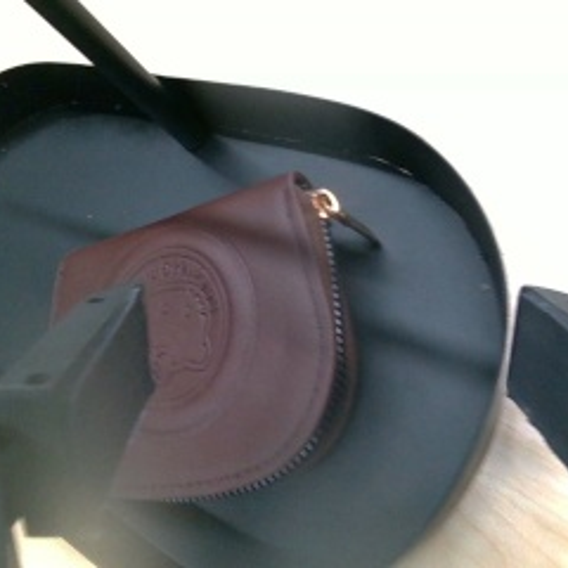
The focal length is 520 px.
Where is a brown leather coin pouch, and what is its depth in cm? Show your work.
Position in the image: (233, 344)
Opposite edges: (170, 219), (266, 478)
Apparent size = √((266 − 170)² + (478 − 219)²) = 276 px
Physical size ≈ 8.2 cm
Distance = focal length × physical size / apparent size = 520 × 8.2 / 276 = 15.4 cm
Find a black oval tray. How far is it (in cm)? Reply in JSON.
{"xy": [462, 223], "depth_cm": 16.2}
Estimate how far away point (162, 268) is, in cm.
15.9
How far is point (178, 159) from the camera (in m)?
0.22
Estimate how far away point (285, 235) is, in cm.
14.2
